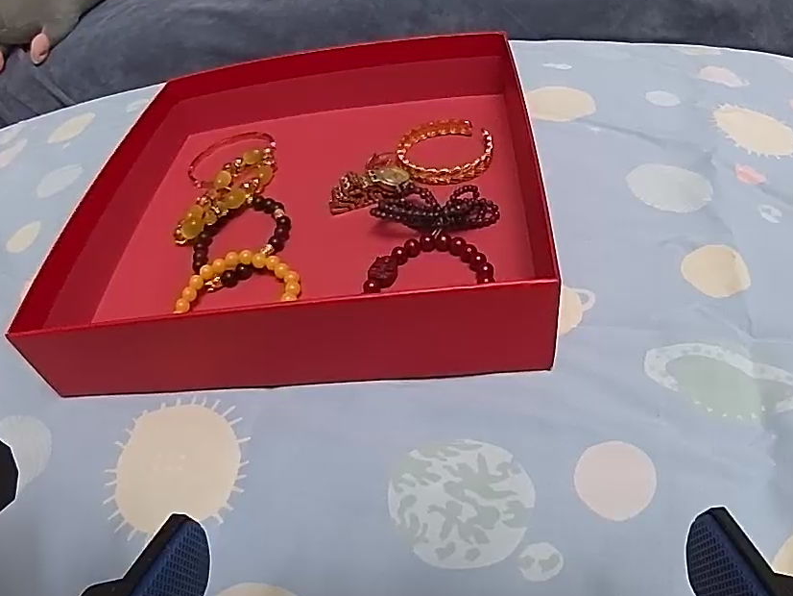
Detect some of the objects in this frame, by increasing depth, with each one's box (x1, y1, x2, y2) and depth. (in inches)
red bangle: [363, 234, 494, 293]; 10.7 in
yellow bead bracelet: [174, 248, 300, 314]; 11.1 in
red box: [8, 34, 561, 396]; 11.1 in
red bangle: [187, 131, 276, 190]; 13.8 in

